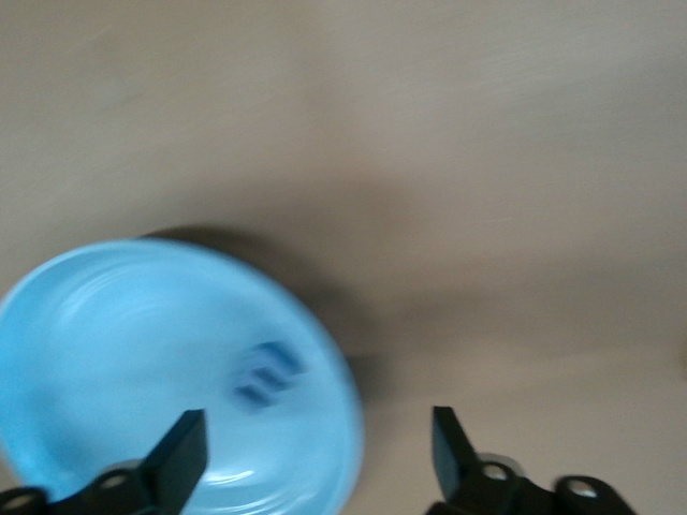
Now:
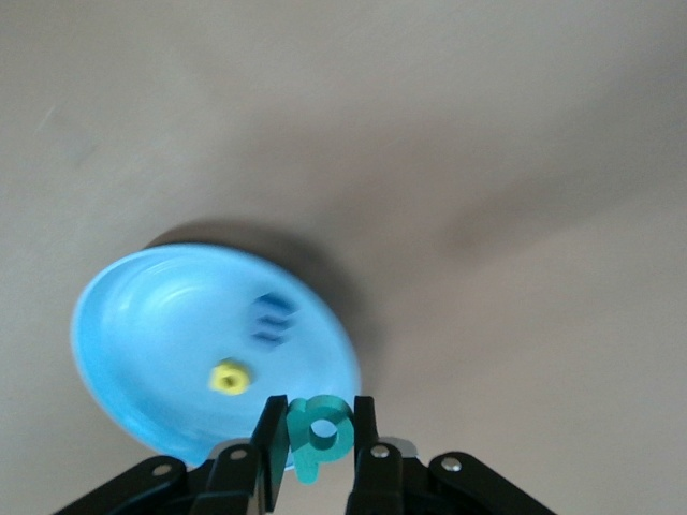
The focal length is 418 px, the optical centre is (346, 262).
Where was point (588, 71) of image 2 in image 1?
out of view
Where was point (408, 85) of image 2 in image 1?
[544, 168]
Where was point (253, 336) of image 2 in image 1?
[238, 389]
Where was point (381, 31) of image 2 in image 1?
[540, 100]
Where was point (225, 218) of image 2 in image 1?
[265, 238]
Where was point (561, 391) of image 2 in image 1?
out of view
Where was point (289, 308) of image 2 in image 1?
[298, 367]
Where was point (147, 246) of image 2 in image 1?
[147, 234]
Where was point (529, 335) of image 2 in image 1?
hidden
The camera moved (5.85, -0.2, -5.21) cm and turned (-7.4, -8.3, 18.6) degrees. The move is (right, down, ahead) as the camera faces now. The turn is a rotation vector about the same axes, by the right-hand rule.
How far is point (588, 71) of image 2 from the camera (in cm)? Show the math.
Same point in image 1: out of view, so can't triangulate
Estimated depth ≈ 20.0 cm
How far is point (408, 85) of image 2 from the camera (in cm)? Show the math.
Same point in image 1: (544, 168)
Lens distortion: small
Without the rotation = (544, 168) rotated by (7.4, 8.3, -18.6) degrees = (579, 22)
Shift in x = 579 - 408 = 171 px
Pixels from centre = 579 - 346 = 233 px
Depth = (focal length · move right - pixels from centre · move ahead) / shift = (418 · 5.85 - 233 · (-5.21)) / 171 = (2445.3 - (-1213.93)) / 171 = 3659.23 / 171 = 21.4 cm
